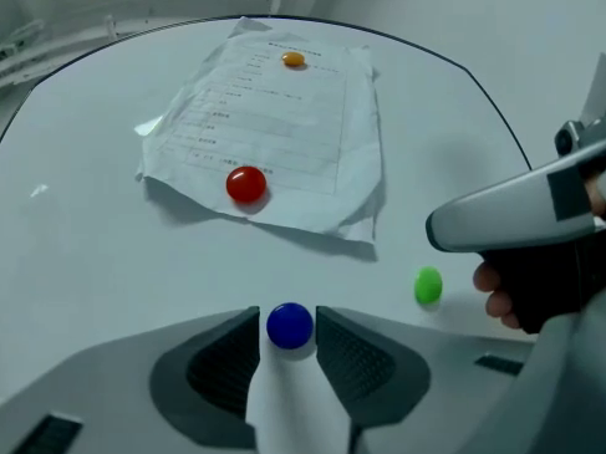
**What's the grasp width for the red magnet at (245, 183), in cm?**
2.8 cm.

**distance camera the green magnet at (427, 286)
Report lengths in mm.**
122 mm.

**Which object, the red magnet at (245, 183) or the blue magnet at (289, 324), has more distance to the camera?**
The red magnet.

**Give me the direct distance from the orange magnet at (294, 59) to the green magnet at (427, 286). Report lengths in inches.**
10.9 in.

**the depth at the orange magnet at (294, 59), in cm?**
19.3 cm.

